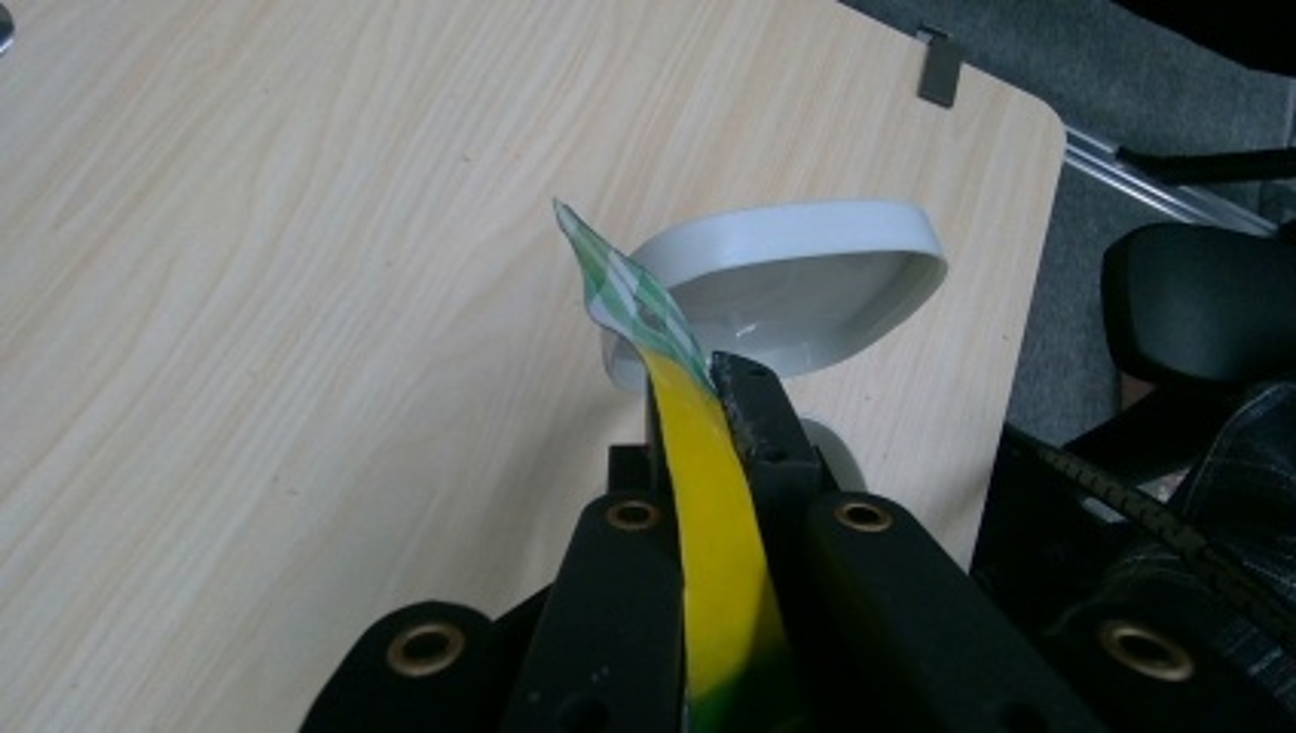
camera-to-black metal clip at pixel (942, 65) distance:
15.2 inches
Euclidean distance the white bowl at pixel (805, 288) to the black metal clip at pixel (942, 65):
12.0 inches
